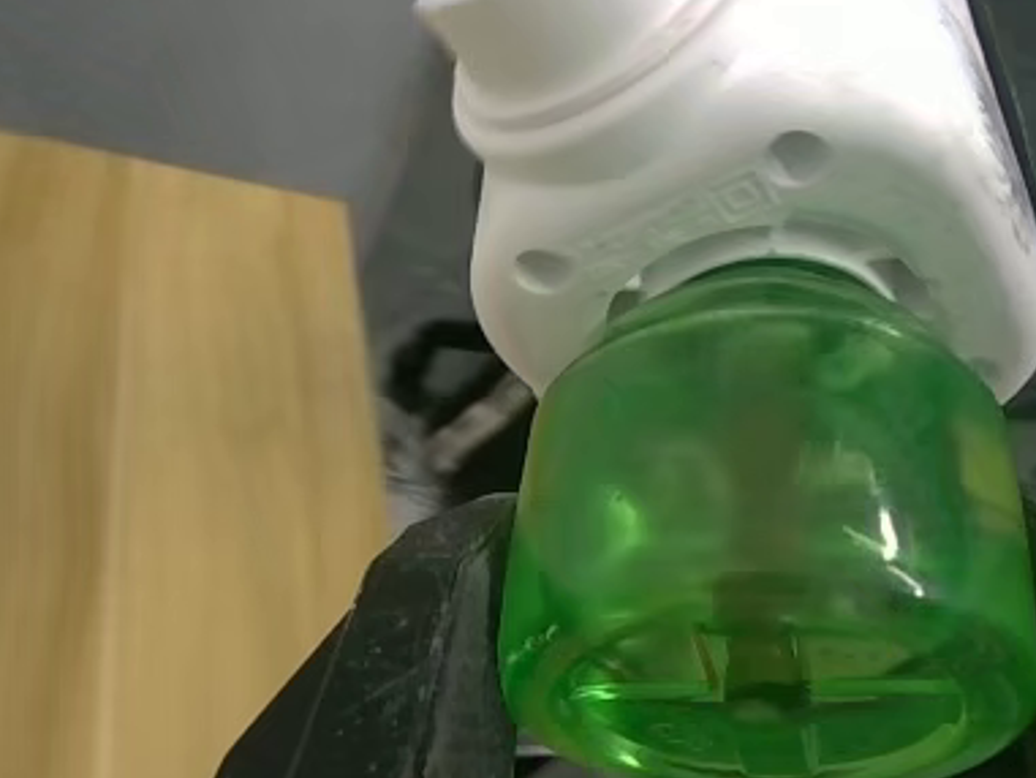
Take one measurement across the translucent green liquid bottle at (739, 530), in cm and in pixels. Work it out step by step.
Real size: about 3.8 cm
Opposite edges: (515, 530), (1021, 530)
Size in the image = 1021 - 515 = 506 px
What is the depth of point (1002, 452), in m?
0.08
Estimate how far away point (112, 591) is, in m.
0.35
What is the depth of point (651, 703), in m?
0.08
